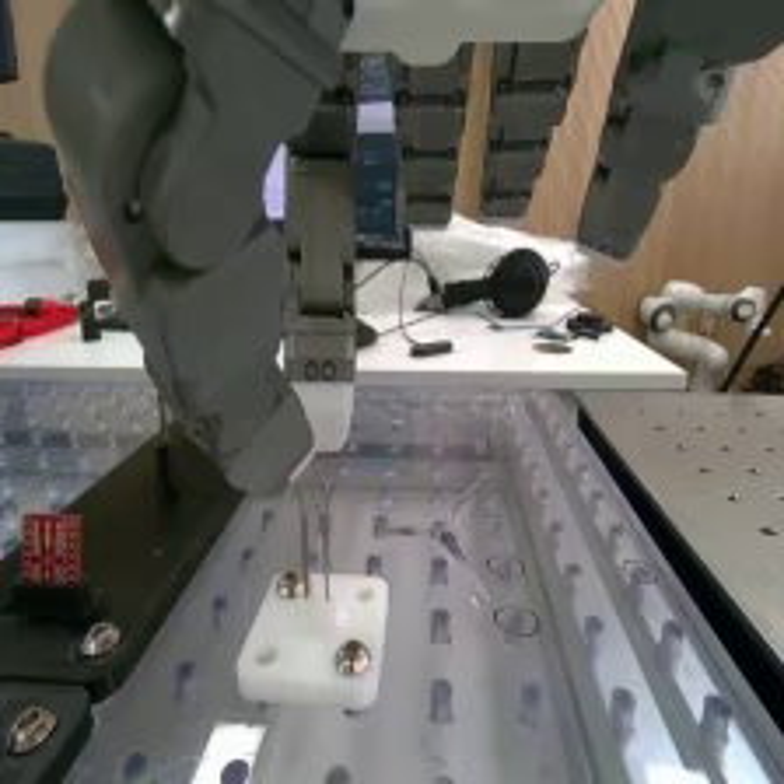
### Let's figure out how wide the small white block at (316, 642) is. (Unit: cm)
Around 4.0 centimeters

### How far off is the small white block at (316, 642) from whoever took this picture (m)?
Around 0.141 meters

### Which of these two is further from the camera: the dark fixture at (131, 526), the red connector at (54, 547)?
The dark fixture

